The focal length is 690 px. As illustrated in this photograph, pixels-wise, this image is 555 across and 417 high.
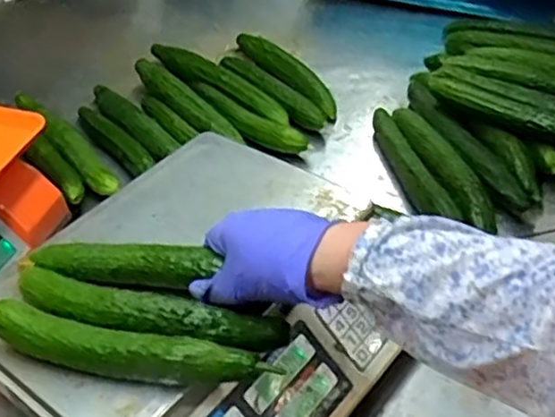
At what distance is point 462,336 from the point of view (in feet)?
1.36

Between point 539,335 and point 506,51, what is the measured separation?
0.63 meters

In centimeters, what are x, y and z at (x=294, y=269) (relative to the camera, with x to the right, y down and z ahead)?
(1.1, 4.1, 46.0)

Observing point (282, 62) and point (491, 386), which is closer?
point (491, 386)

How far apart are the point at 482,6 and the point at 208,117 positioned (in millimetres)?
490

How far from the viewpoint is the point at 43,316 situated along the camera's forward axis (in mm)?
530

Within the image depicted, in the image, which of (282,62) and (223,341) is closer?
(223,341)

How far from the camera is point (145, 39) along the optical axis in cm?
111.7

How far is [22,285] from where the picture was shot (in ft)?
1.87

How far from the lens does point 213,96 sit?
37.47 inches

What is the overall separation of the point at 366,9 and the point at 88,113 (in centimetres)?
50.9

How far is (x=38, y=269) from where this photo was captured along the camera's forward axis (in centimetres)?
56.7

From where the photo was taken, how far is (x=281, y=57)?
994 mm

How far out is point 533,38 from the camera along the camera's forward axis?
95.9 centimetres

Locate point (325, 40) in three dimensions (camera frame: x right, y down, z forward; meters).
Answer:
(0.078, -0.272, 1.117)

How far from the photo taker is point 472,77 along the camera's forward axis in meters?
0.87

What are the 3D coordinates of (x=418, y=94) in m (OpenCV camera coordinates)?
(0.192, -0.155, 0.933)

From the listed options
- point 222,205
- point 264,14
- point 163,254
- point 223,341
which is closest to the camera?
point 223,341

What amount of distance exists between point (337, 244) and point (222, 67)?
614mm

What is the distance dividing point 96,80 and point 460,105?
1.777 ft

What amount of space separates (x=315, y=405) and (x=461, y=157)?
0.37m

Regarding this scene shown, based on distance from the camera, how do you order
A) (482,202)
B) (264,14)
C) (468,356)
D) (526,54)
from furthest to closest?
1. (264,14)
2. (526,54)
3. (482,202)
4. (468,356)
